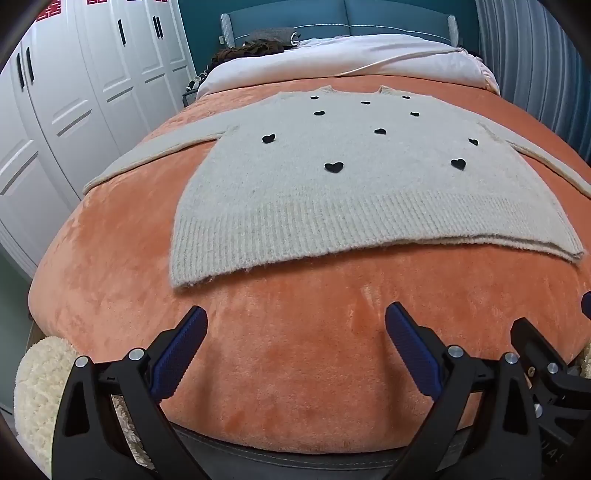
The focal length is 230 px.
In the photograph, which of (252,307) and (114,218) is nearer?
(252,307)

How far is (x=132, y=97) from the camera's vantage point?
93.0cm

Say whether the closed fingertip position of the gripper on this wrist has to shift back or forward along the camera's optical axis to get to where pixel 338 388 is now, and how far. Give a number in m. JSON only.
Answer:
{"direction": "back", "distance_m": 0.032}

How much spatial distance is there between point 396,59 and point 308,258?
1.101 m

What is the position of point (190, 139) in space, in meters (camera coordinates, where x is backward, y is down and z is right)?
(-0.366, -0.193, -0.199)

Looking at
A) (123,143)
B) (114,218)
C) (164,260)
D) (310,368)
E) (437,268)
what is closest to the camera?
(310,368)

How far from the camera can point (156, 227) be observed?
21.1 cm

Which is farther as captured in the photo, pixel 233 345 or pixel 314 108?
pixel 314 108

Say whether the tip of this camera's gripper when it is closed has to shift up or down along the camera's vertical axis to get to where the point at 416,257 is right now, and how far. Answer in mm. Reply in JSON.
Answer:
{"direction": "up", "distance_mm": 23}

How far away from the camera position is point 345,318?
126 millimetres

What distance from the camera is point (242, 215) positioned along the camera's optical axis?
190 mm

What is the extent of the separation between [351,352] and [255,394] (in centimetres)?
5.8

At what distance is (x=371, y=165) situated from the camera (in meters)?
0.217

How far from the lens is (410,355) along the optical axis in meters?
0.079

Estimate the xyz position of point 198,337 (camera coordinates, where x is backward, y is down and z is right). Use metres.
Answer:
(-0.102, 0.050, -0.050)

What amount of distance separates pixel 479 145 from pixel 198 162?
0.431 meters

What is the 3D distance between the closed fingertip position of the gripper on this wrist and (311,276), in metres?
0.024

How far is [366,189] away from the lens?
0.192 metres

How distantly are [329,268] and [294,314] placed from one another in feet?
0.130

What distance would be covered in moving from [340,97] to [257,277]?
0.442 metres

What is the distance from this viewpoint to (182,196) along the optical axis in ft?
0.730

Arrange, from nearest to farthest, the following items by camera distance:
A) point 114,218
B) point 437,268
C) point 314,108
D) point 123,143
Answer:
point 437,268 < point 114,218 < point 314,108 < point 123,143

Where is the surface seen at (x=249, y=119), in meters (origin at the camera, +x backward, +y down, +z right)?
(-0.379, -0.230, -0.087)

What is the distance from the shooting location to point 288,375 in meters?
0.107

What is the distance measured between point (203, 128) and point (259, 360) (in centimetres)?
45.2

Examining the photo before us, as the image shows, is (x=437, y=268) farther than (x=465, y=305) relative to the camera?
Yes

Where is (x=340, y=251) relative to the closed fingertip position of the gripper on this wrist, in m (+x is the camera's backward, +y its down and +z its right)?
(-0.023, -0.028, 0.031)
